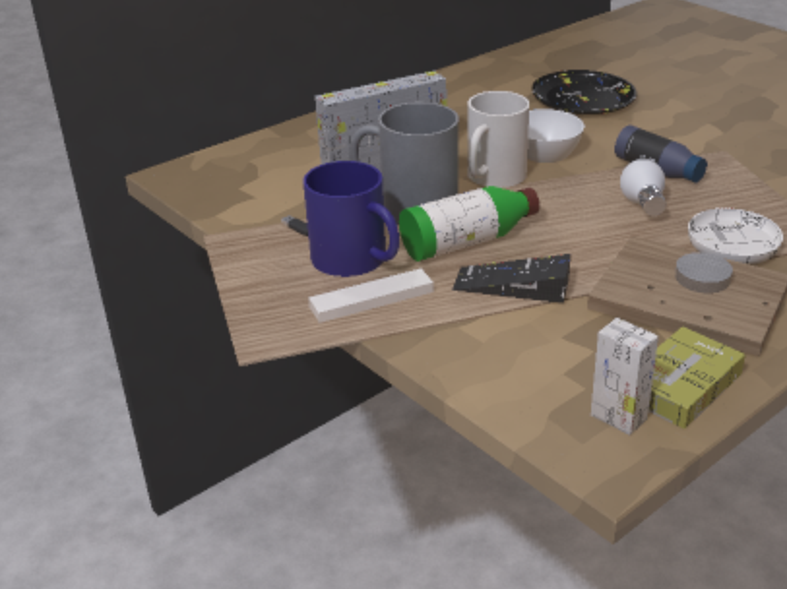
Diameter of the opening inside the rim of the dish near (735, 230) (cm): 9.5
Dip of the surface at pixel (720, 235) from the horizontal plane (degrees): 1
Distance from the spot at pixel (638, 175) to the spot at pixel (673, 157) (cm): 7.9
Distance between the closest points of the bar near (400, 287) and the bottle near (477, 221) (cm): 1.6
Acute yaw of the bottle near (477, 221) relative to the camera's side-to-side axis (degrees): 27
